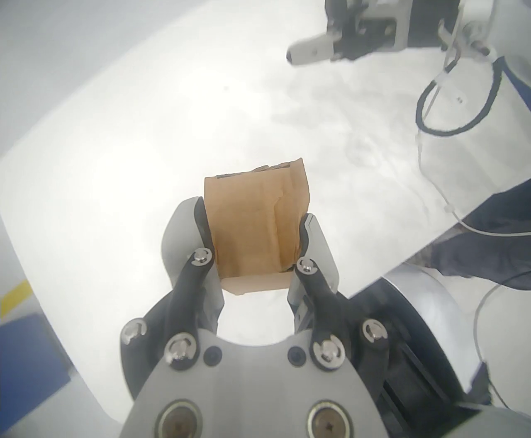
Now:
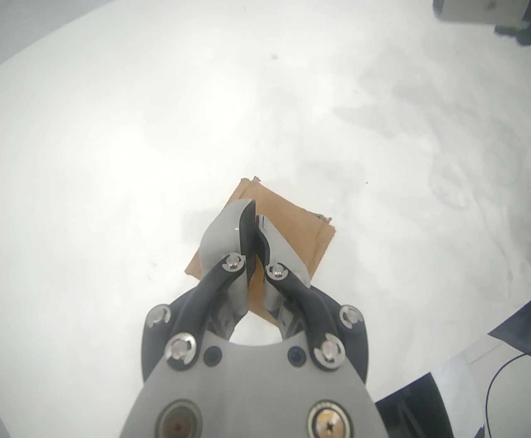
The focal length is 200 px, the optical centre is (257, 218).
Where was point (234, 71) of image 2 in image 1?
[201, 105]
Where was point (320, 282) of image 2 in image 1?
hidden
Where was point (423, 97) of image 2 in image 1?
[336, 93]
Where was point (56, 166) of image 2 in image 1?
[97, 189]
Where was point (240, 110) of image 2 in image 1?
[209, 130]
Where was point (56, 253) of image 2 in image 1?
[107, 245]
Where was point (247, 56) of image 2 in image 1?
[208, 92]
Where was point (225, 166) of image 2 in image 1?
[205, 169]
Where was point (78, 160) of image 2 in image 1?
[111, 182]
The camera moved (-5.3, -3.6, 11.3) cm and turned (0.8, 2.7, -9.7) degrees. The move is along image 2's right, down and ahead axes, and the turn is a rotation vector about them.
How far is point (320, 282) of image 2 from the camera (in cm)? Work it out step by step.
Same point in image 1: hidden, so can't triangulate
Depth ≈ 21.8 cm
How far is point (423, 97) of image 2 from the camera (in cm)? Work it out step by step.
Same point in image 1: (336, 93)
Lens distortion: too large to triangulate
Depth ≈ 23.2 cm
